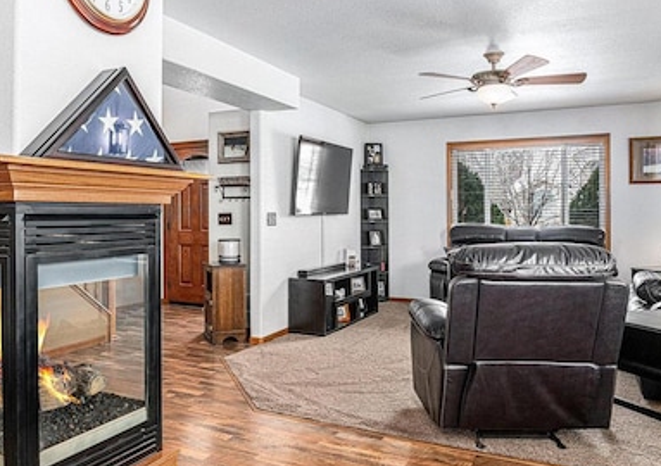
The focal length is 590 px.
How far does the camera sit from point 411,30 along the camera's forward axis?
4150 millimetres

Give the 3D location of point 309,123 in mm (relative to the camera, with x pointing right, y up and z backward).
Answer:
(-240, 1202, -6517)

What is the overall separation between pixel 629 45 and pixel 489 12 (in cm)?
150

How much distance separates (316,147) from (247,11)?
2.71 m

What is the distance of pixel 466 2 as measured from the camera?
3.64 m

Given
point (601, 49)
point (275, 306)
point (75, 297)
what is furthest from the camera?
point (275, 306)

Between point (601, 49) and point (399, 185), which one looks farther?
point (399, 185)

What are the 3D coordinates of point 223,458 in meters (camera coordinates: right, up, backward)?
(-0.52, -1.08, -2.84)

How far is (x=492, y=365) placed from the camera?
2.94 metres

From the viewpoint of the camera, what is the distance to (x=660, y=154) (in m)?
7.06

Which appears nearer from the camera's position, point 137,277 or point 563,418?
point 137,277

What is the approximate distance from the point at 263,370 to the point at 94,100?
10.1 ft

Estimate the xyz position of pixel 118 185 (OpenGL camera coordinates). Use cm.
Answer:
(-67, 15, -182)

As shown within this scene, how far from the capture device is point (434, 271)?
7182 mm

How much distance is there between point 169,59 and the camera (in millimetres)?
3678

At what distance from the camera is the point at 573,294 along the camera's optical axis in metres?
2.85

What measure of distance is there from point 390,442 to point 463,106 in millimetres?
4879

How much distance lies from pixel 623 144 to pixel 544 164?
871mm

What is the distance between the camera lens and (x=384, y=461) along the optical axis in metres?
2.84

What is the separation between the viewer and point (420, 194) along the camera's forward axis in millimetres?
8018

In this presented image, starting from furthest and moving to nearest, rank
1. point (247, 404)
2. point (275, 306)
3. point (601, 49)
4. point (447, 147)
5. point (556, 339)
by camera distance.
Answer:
point (447, 147), point (275, 306), point (601, 49), point (247, 404), point (556, 339)

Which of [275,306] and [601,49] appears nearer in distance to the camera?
[601,49]

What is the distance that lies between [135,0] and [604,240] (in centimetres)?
649
